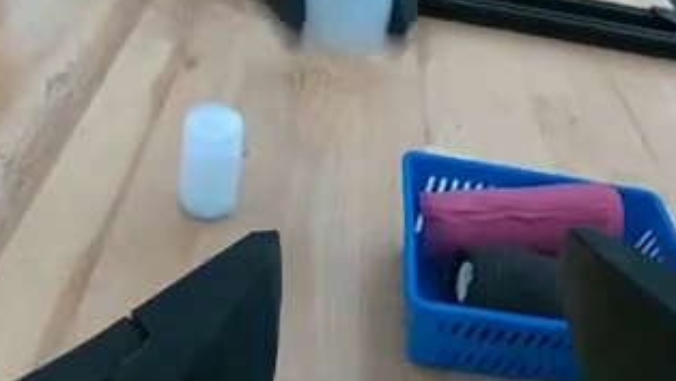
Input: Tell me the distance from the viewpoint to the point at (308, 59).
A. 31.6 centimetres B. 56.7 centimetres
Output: B. 56.7 centimetres
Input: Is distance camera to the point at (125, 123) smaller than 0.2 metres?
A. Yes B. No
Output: B. No
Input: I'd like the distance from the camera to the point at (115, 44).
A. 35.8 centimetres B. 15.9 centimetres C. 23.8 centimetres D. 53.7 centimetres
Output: D. 53.7 centimetres
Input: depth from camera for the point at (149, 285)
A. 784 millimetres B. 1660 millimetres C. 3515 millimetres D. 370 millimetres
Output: D. 370 millimetres
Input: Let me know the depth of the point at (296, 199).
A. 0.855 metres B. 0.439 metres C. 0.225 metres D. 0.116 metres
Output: B. 0.439 metres
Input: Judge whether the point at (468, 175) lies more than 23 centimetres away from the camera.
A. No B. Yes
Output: B. Yes
